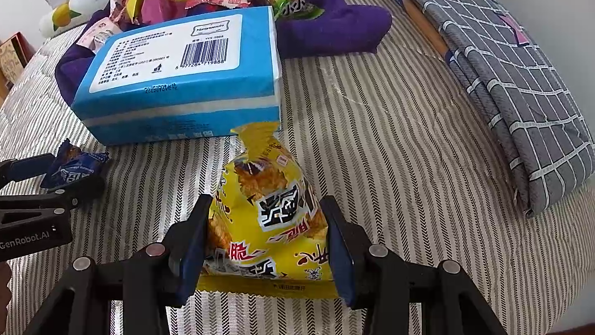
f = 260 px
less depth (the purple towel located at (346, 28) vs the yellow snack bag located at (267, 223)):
the yellow snack bag
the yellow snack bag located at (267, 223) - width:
4.5 cm
